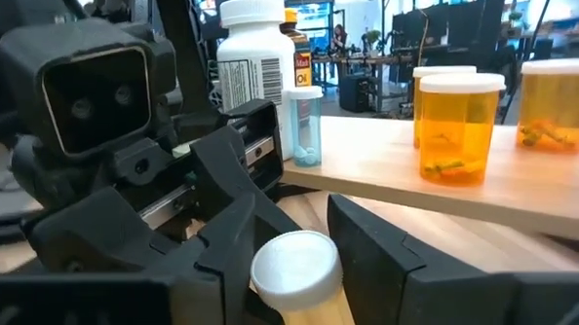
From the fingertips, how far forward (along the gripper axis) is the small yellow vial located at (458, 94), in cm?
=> approximately 8.8 centimetres
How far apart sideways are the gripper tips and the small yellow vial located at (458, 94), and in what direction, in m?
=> right by 0.103 metres
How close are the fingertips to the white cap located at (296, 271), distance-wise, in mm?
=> approximately 27 millimetres
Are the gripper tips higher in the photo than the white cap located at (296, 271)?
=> yes
